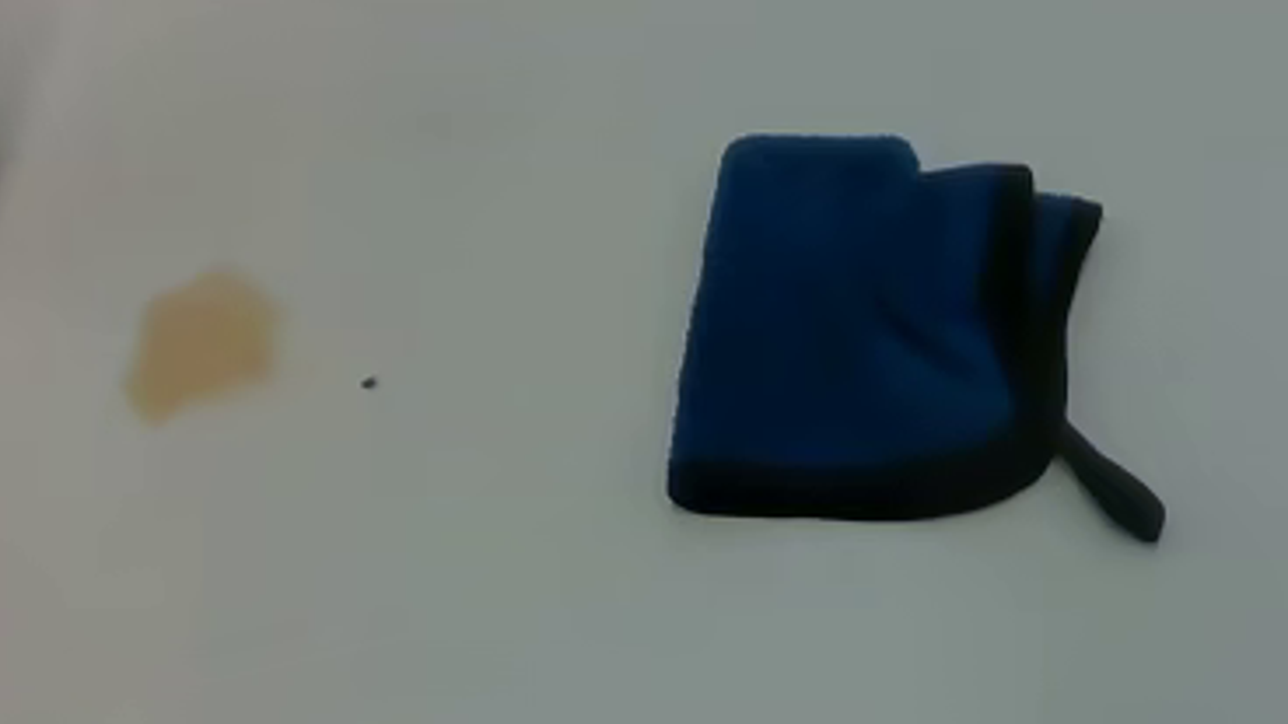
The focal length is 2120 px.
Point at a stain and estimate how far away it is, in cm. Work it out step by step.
Location: (211, 334)
Opposite edges: (128, 379), (275, 305)
Span in pixels = sqrt((275 - 128)^2 + (379 - 305)^2) = 165 px
Real span: about 4.5 cm
Depth = focal length * real span / span in pixels = 2120 * 4.5 / 165 = 57.8 cm
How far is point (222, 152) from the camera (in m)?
0.642
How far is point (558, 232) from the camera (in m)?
0.620
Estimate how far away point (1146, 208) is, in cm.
61.3
